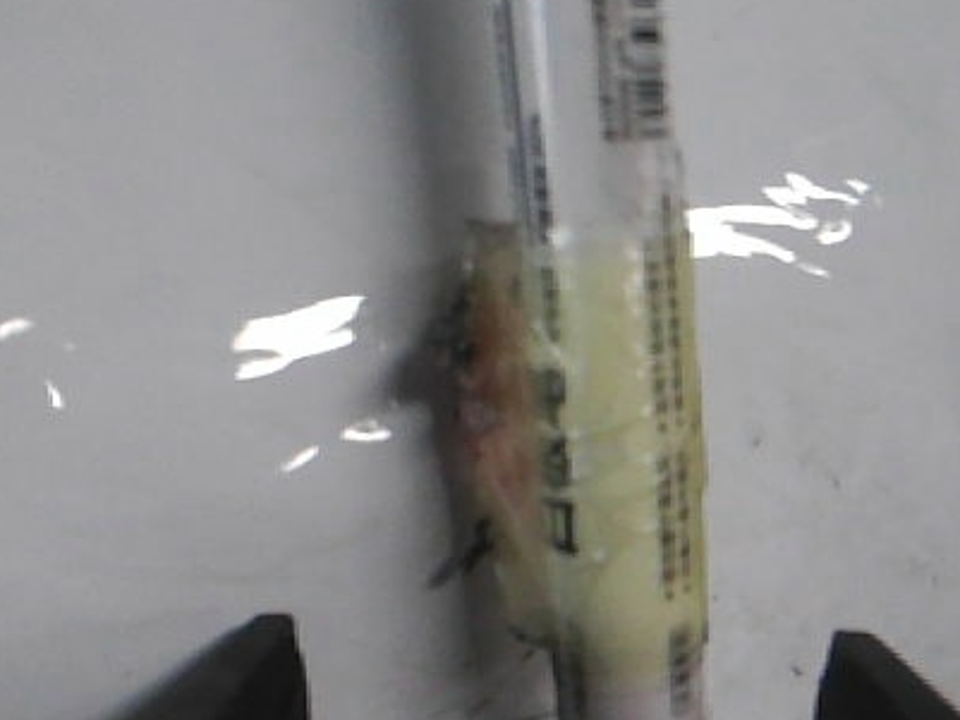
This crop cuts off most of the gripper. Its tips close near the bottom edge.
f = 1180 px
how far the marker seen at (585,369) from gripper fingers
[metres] Estimated at 0.035 m.
